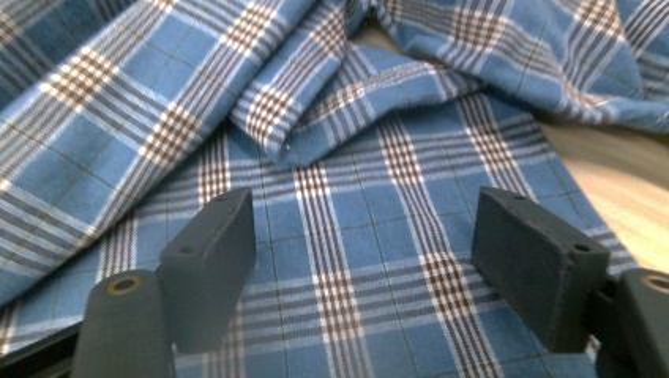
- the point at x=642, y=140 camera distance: 4.8 inches.
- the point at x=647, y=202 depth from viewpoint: 4.4 inches.
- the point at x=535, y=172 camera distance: 4.6 inches.
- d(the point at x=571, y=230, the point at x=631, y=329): 0.8 inches.
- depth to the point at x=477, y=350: 3.6 inches.
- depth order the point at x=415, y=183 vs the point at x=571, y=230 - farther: The point at x=415, y=183.
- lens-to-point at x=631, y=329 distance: 2.1 inches.
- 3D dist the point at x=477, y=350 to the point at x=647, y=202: 3.1 inches.
